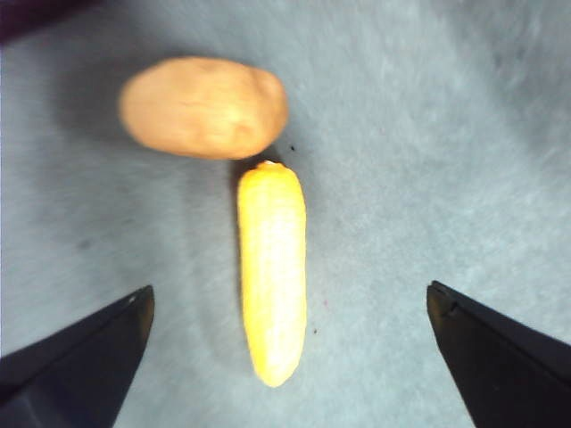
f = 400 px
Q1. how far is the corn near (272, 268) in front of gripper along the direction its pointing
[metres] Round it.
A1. Around 0.10 m to go.

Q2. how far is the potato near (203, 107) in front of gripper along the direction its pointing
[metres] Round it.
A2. Around 0.11 m to go.

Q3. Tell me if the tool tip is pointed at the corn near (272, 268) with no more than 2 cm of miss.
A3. No.

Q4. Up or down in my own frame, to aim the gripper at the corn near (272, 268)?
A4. The gripper should go down.

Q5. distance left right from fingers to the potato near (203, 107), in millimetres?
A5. Just about 48 mm to the left.

